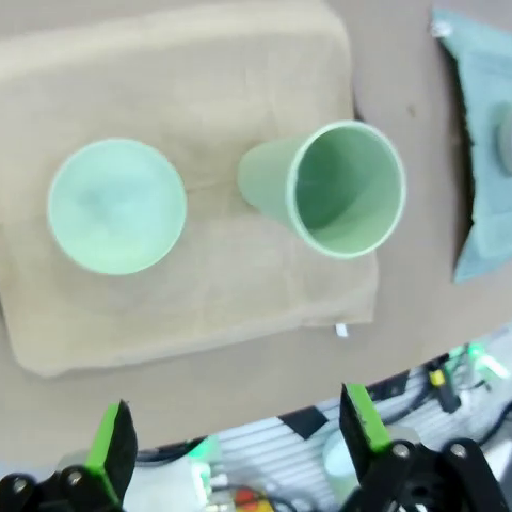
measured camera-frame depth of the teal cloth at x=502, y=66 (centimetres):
38.9
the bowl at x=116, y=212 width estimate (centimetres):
11.7
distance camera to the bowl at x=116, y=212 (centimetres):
35.6
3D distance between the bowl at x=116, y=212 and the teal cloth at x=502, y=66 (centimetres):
56.2
